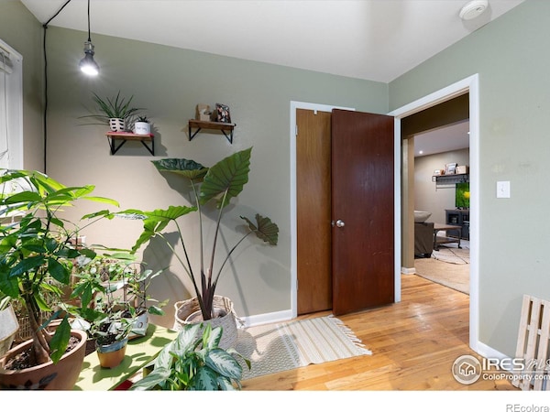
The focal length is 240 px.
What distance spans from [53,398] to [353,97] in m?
2.88

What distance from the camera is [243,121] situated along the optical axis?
7.12 feet

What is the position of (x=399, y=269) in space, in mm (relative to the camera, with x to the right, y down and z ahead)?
(1375, 707, 2693)

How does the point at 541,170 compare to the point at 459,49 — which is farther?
the point at 459,49

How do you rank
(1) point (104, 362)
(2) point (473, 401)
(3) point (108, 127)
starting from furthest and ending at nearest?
1. (3) point (108, 127)
2. (1) point (104, 362)
3. (2) point (473, 401)

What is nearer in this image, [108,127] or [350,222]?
[108,127]

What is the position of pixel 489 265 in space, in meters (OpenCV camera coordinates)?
(1.55, 0.44, 1.78)

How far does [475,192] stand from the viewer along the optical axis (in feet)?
6.05

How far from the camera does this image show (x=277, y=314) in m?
2.30

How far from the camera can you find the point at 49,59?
171 cm

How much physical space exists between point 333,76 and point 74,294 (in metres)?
2.65

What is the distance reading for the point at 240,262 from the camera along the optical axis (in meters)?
2.19

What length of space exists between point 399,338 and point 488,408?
184 cm

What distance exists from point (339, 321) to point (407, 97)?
2.31 meters

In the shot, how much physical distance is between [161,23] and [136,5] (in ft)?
0.61

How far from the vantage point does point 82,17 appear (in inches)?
65.0

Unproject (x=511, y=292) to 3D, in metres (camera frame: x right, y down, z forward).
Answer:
(1.60, 0.59, 1.66)

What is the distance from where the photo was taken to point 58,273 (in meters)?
0.55

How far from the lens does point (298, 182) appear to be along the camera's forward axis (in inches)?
93.0

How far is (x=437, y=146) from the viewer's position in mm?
6293

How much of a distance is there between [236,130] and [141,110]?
2.53 feet

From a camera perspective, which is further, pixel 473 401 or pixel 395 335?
pixel 395 335

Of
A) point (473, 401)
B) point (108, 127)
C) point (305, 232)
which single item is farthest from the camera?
point (305, 232)
